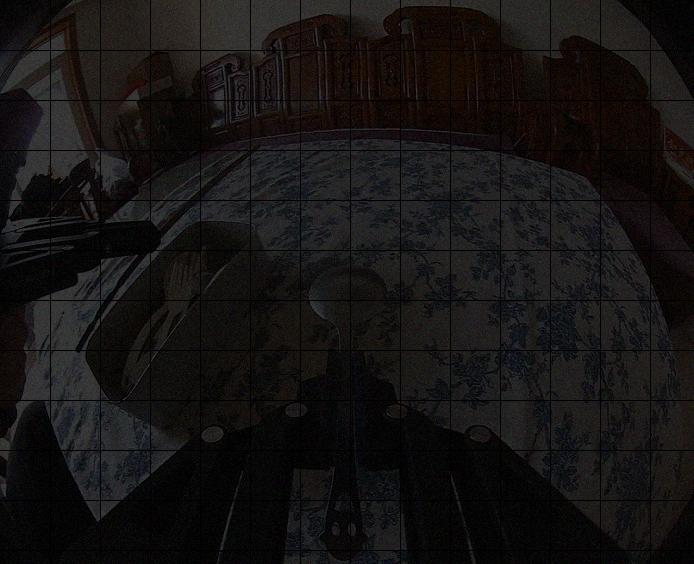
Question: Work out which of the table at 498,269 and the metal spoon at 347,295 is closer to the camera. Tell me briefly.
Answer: Looks like the metal spoon.

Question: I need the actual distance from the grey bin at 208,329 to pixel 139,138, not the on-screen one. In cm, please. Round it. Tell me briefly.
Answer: Straight line: 206 centimeters.

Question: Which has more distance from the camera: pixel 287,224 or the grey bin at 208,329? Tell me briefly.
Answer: Looks like pixel 287,224.

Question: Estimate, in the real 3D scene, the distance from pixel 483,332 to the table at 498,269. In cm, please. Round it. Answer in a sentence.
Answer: I'd say 8 centimeters.

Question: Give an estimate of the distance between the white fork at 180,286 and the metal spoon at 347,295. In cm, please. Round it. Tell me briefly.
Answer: 18 centimeters

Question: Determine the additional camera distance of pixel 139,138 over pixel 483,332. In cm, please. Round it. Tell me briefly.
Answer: About 105 centimeters further away.

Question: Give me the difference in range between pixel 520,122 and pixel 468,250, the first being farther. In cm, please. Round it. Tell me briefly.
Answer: 48 centimeters, approximately.

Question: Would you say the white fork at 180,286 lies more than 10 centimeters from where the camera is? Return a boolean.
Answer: True

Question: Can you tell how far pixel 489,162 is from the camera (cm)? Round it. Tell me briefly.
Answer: Depth: 42 centimeters.

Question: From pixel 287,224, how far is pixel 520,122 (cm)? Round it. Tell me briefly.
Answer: Around 106 centimeters.

